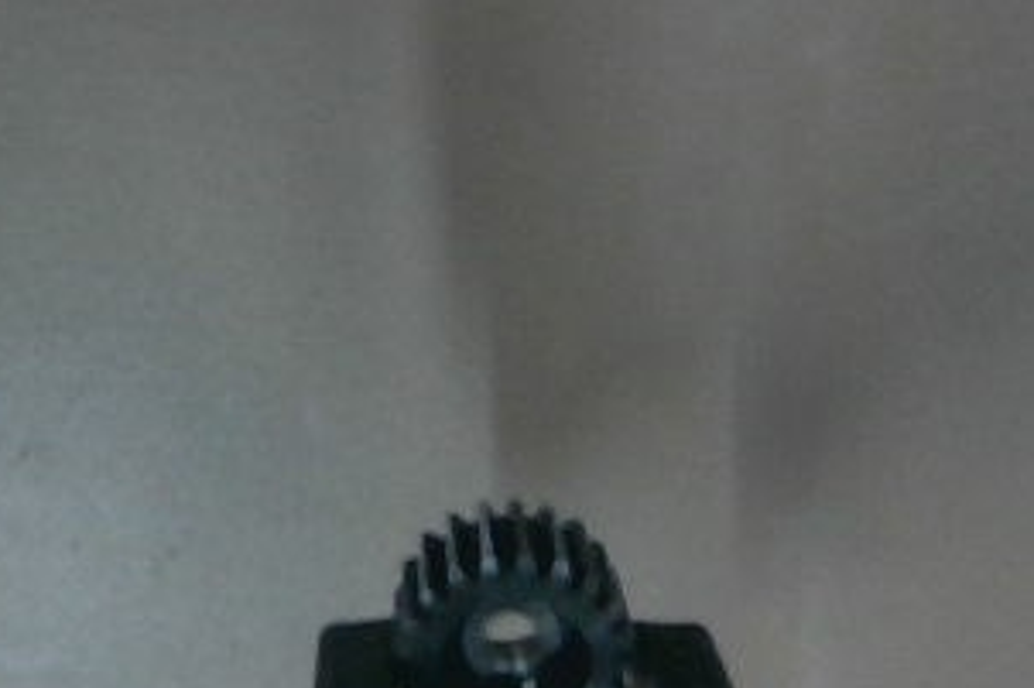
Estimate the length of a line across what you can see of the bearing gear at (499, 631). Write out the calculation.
Actual size ≈ 2.3 cm
Endpoints: (395, 631), (631, 631)
Size in the image = 631 - 395 = 236 px
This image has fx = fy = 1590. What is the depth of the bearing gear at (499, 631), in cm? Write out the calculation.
Depth = focal length * actual size / size in the image = 1590 * 2.3 / 236 = 15.5 cm
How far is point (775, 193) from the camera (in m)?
0.186
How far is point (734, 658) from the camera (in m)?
0.194
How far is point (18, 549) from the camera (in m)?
0.197
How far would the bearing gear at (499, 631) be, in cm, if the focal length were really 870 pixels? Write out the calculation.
Depth = focal length * actual size / size in the image = 870 * 2.3 / 236 = 8.5 cm
